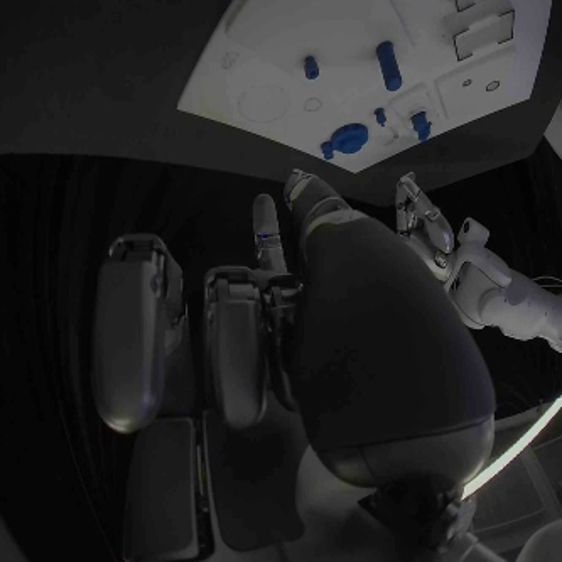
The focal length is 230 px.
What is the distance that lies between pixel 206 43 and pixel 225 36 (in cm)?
2.4

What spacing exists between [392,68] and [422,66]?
0.09 metres

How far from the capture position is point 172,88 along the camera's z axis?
0.640 ft

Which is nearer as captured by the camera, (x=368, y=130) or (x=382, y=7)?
(x=382, y=7)

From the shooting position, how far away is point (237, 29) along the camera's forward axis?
0.13 meters

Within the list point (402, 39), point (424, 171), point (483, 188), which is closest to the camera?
point (402, 39)

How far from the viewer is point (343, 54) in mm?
159

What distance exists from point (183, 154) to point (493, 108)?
518mm

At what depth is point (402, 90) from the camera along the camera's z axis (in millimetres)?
217

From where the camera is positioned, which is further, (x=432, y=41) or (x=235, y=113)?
(x=235, y=113)

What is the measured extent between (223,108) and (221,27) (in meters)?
0.10

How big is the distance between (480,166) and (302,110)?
1.957ft

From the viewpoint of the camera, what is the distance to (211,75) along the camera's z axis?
184mm

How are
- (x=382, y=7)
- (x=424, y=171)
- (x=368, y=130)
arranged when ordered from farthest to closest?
(x=424, y=171)
(x=368, y=130)
(x=382, y=7)

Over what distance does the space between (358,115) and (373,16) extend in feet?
0.52

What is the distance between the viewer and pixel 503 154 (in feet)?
1.24

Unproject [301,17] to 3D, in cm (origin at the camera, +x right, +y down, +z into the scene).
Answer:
(0.9, -16.0, 12.4)

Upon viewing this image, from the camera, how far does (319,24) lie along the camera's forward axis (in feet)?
0.43

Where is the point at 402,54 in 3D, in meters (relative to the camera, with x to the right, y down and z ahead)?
(0.113, -0.176, 0.151)

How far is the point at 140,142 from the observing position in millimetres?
265

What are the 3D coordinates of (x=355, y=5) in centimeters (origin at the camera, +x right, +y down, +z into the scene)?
(4.9, -16.7, 11.2)

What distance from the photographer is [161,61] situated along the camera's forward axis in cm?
16.1

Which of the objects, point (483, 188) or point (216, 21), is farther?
point (483, 188)
